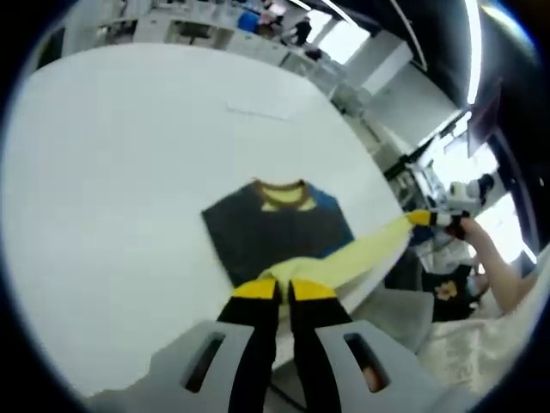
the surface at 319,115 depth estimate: 29.9 inches
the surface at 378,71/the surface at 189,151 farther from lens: the surface at 378,71
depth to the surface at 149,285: 6.8 inches
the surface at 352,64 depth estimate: 130.0 inches
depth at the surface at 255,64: 30.2 inches
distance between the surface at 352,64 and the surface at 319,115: 164.9 inches
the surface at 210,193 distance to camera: 11.7 inches
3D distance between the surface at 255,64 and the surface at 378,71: 153.9 inches
